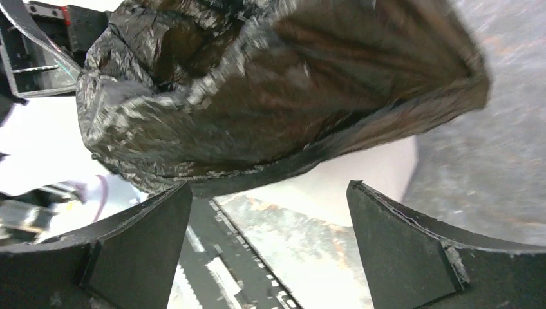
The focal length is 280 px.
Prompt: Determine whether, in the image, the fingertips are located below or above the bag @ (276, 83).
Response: below

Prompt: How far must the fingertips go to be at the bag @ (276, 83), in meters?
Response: 0.064

